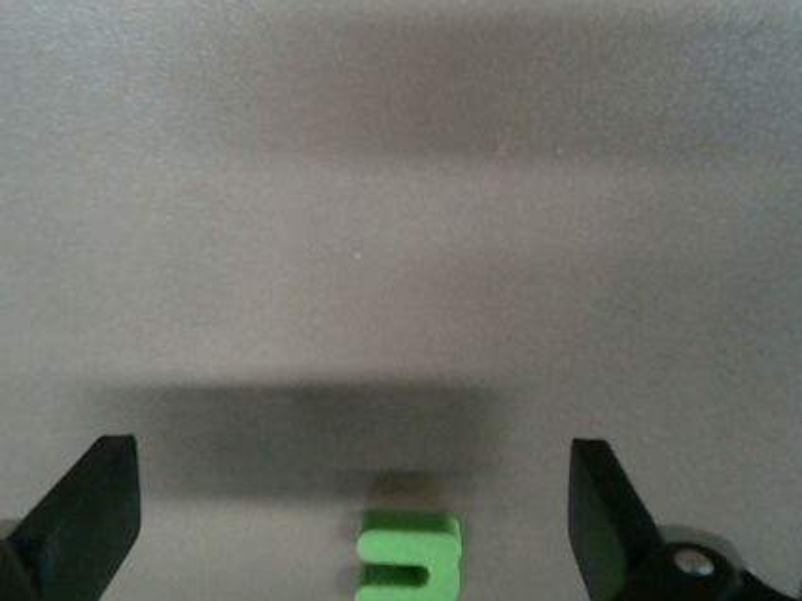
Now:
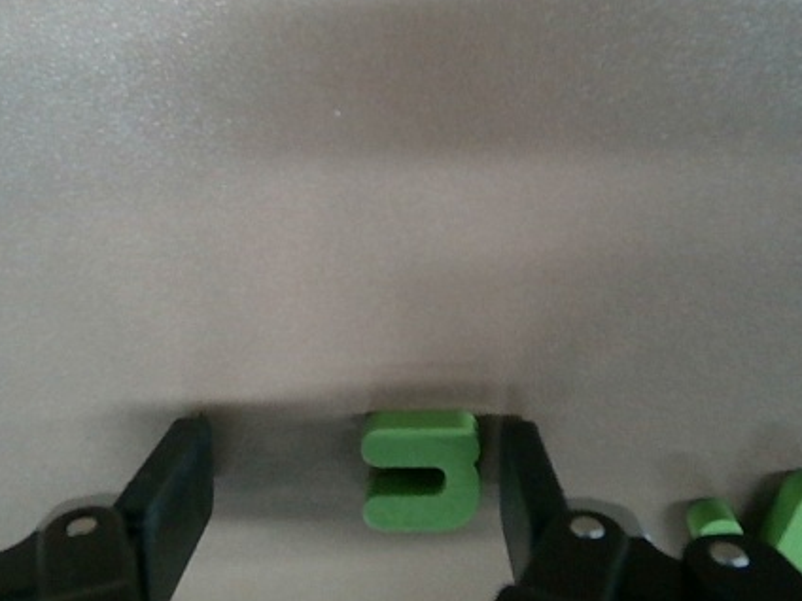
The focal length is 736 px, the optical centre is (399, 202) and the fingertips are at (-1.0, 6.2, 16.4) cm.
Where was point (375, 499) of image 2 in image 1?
[365, 589]
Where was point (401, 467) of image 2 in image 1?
[390, 563]
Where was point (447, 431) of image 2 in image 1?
[433, 535]
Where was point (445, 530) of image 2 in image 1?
out of view
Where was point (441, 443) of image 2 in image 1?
[427, 544]
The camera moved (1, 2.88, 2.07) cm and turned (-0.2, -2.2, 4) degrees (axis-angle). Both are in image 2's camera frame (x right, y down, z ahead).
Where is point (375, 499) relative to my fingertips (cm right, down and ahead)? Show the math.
In image 1: (365, 589)
Lens distortion: small
With the camera's turn undone = (365, 589) rotated by (0.2, 2.2, -4) degrees = (420, 586)
Disparity in y = 586 − 499 = 87 px
Pixels from centre = 586 − 202 = 384 px
Depth = (focal length × move down − pixels from centre × move ahead) ÷ disparity = (736 × 2.88 − 384 × 2.07) ÷ 87 = (2119.68 − 794.88) ÷ 87 = 1324.8 ÷ 87 = 15.2 cm
Right of the camera = (x − centre x) × depth ÷ focal length = (375 − 399) × 15.2 ÷ 736 = -0.5 cm
Down from the camera = (y − centre y) × depth ÷ focal length = (499 − 202) × 15.2 ÷ 736 = 6.1 cm
Offset = (right, down, depth) − fingertips = (-0.5, 6.1, 15.2) − (-1.0, 6.2, 16.4) = (0.5, -0.1, -1.2) cm
Between the fingers? yes
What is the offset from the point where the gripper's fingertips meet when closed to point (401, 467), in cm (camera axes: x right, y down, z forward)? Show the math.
In image 1: (390, 563)
Lens distortion: small
With the camera's turn undone = (390, 563) rotated by (0.2, 2.2, -4) degrees = (443, 559)
Disparity in y = 559 − 467 = 92 px
Pixels from centre = 559 − 202 = 357 px
Depth = (focal length × move down − pixels from centre × move ahead) ÷ disparity = (736 × 2.88 − 357 × 2.07) ÷ 92 = (2119.68 − 738.99) ÷ 92 = 1380.69 ÷ 92 = 15.0 cm
Right of the camera = (x − centre x) × depth ÷ focal length = (401 − 399) × 15.0 ÷ 736 = 0.0 cm
Down from the camera = (y − centre y) × depth ÷ focal length = (467 − 202) × 15.0 ÷ 736 = 5.4 cm
Offset = (right, down, depth) − fingertips = (0.0, 5.4, 15.0) − (-1.0, 6.2, 16.4) = (1.0, -0.8, -1.4) cm
Between the fingers? yes
